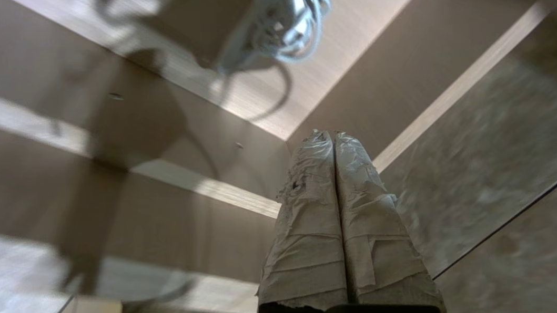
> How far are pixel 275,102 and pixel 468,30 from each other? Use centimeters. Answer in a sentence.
The straight-line distance between pixel 275,102 and pixel 468,30 is 19.7 cm.
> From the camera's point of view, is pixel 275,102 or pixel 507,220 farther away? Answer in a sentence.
Comparing pixel 275,102 and pixel 507,220, the more distant object is pixel 275,102.
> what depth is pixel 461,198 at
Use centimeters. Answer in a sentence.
In camera coordinates, pixel 461,198 has a depth of 34.1 cm.
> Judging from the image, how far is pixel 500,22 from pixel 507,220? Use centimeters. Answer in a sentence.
Measured in 3D, the distance from pixel 500,22 to pixel 507,220 is 17.5 cm.
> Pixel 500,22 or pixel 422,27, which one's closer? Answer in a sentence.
When pixel 422,27 and pixel 500,22 are compared by distance to the camera, the closer is pixel 500,22.
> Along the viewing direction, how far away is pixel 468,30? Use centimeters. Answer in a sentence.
From the viewpoint of this photo, pixel 468,30 is 26.6 cm away.
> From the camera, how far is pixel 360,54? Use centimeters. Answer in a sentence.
The range from the camera to pixel 360,54 is 36.3 cm.
